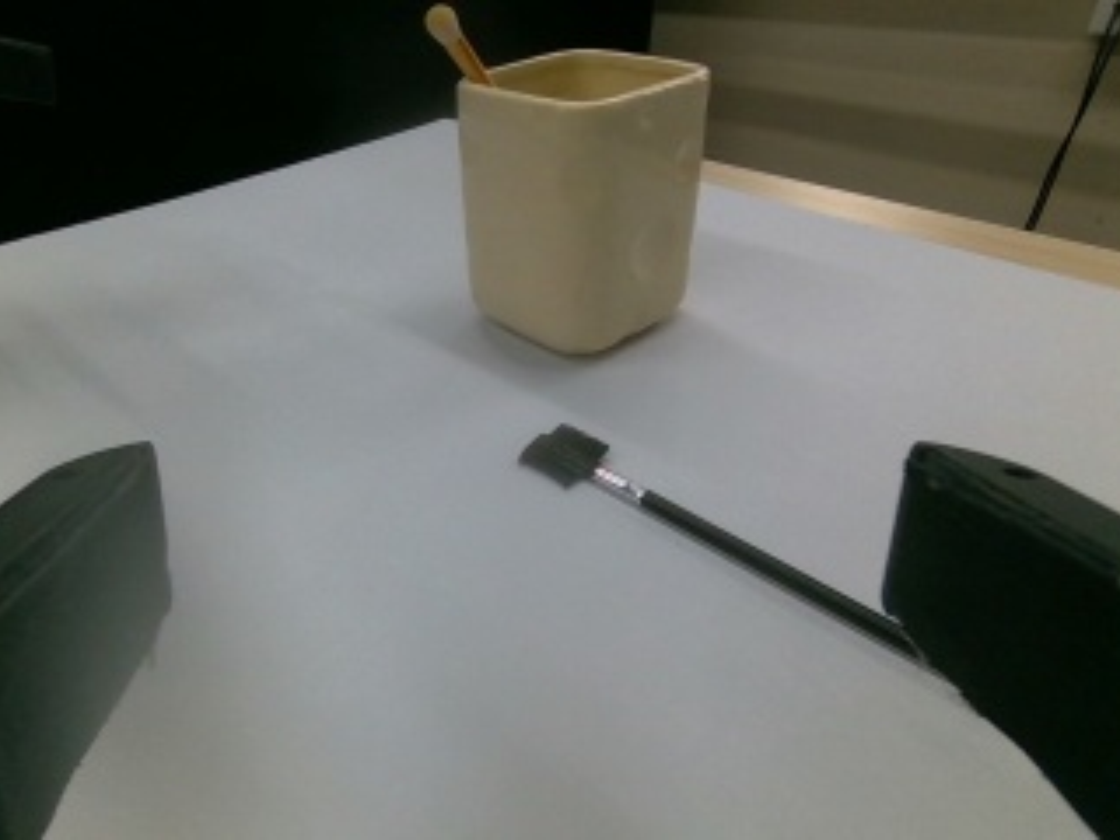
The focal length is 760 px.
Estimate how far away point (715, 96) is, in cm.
154.1
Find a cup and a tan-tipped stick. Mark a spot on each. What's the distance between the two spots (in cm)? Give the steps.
Cup: pixel (586, 127), depth ~ 27.2 cm
Tan-tipped stick: pixel (470, 61), depth ~ 30.6 cm
Offset across the image ~ 5.7 cm
Depth offset = 30.6 - 27.2 = 3.4 cm
Distance = sqrt(offset across the image**2 + depth offset**2) = sqrt(5.7**2 + 3.4**2) = 6.6 cm
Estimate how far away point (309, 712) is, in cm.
20.3
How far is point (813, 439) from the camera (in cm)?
27.8
